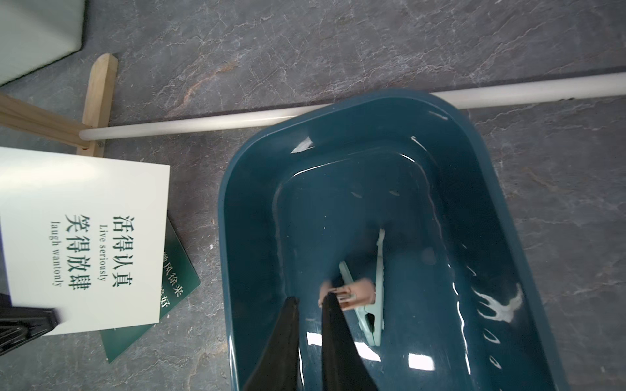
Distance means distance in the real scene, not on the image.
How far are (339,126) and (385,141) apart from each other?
0.049 metres

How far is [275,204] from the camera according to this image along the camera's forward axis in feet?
0.673

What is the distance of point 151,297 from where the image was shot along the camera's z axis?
0.200 metres

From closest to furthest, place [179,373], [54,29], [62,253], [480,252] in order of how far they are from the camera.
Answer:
[480,252]
[62,253]
[179,373]
[54,29]

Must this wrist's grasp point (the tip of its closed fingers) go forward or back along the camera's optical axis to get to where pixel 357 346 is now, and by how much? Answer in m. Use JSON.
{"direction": "back", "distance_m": 0.024}

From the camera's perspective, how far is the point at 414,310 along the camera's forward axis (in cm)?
16.8

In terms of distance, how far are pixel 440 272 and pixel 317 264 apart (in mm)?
96

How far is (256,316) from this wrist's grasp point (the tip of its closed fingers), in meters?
0.086

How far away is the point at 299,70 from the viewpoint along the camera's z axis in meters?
0.230

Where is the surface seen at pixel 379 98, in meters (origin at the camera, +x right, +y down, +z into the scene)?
(0.044, -0.053, 0.136)

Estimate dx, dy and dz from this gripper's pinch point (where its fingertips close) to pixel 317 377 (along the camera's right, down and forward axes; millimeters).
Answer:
(3, 94, 86)

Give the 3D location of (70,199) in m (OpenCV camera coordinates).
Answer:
(-0.173, 0.007, 0.160)

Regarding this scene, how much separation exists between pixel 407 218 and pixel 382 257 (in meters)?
0.036

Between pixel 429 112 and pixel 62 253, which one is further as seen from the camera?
pixel 62 253

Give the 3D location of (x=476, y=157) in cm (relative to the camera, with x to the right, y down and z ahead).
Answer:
(8.9, -1.6, 11.5)

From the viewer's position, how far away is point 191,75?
0.272 metres

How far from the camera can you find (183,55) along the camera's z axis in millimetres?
280

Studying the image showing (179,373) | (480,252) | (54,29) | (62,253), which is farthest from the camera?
(54,29)

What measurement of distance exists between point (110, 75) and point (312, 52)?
0.291 metres

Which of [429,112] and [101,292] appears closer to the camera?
[429,112]

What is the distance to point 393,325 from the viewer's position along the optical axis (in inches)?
6.71

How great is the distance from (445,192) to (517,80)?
0.351 feet

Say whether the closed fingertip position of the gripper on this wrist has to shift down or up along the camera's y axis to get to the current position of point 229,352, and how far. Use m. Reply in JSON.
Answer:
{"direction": "down", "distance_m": 0.045}

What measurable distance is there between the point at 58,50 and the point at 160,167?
1.155 ft

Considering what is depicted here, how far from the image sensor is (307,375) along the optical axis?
18.3cm

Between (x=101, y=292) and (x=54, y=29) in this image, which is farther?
(x=54, y=29)

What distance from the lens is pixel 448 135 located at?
0.132 m
